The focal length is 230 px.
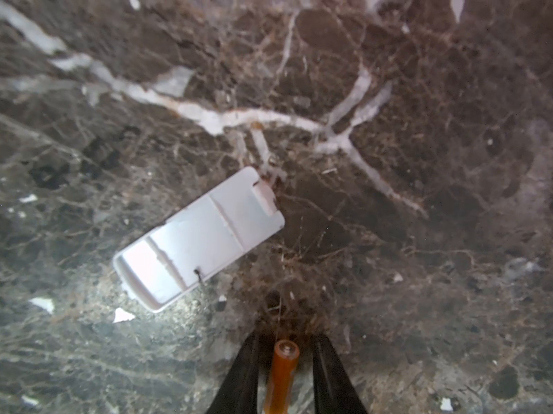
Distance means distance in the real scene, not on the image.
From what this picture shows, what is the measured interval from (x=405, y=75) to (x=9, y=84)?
0.13m

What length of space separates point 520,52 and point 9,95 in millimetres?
180

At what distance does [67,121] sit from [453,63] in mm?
138

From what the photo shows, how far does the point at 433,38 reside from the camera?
0.276ft

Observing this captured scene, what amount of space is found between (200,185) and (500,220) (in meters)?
0.12

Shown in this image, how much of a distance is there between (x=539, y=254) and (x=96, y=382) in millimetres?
195

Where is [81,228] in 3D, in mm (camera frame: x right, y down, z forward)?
(-70, 7, 87)

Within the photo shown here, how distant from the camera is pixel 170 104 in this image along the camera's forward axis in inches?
3.26

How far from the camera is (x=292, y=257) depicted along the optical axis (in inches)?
3.62

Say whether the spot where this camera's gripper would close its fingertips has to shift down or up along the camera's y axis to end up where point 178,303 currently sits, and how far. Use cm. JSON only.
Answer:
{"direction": "up", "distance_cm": 1.8}

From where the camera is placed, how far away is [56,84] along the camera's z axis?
8.0cm

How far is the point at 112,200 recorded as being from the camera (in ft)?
0.28

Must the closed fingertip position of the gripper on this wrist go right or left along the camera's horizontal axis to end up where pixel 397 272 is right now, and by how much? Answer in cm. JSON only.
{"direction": "right", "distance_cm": 4.8}

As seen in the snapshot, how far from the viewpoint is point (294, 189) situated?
0.291ft

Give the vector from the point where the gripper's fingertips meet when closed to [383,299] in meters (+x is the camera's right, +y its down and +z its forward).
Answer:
(0.043, -0.016, 0.004)

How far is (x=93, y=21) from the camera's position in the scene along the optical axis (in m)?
0.08

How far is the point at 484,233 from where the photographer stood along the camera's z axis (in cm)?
9.5

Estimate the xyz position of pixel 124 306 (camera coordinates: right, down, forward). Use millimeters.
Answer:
(-59, 36, 91)

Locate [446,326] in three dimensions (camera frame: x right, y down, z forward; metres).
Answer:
(0.076, 0.050, 0.100)

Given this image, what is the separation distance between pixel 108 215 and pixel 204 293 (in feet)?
0.14

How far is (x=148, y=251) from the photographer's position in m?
0.09

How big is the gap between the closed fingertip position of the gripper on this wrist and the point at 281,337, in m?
0.004
